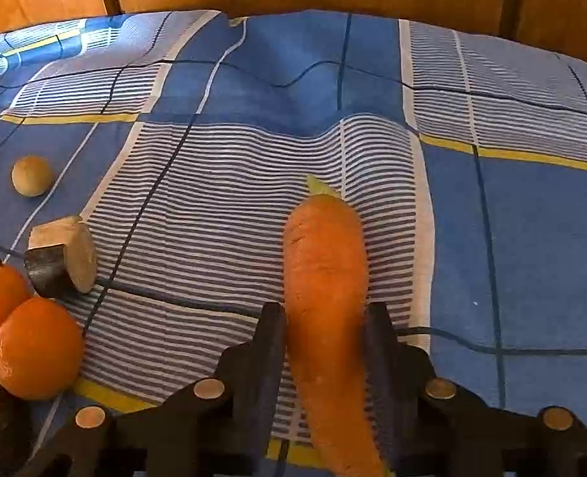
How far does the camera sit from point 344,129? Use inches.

Estimated at 7.4 inches.

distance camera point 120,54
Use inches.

Looks like 11.2 inches.

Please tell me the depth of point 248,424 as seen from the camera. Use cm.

7.3 centimeters, roughly.

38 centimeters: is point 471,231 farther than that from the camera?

No

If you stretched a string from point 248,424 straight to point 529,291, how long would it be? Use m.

Roughly 0.127 meters.

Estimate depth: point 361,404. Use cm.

About 11.0 centimeters from the camera.

